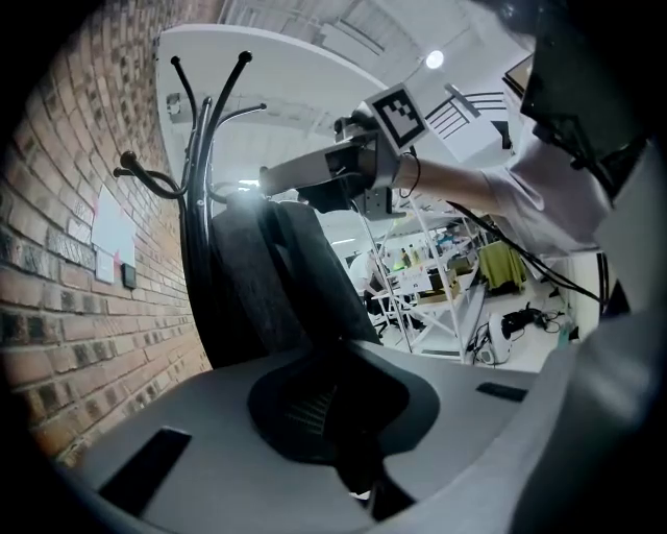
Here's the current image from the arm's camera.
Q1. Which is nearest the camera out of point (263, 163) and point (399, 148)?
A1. That would be point (399, 148).

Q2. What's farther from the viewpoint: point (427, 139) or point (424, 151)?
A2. I think point (424, 151).

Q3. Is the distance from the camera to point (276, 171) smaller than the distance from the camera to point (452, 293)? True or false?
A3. true

